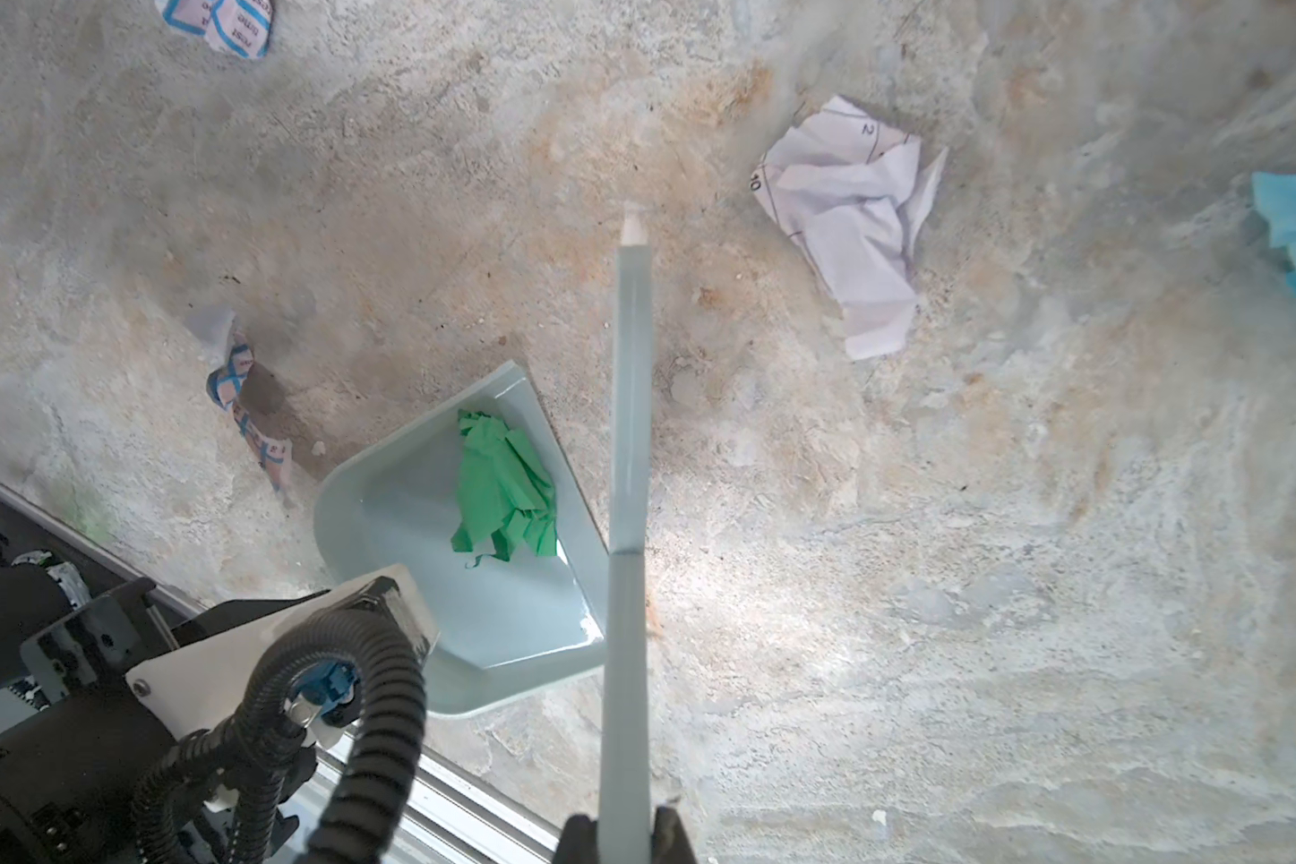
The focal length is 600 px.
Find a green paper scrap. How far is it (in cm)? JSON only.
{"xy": [503, 483], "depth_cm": 25.2}
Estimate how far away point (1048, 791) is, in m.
0.231
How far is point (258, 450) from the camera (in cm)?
29.5
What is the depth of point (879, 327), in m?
0.184
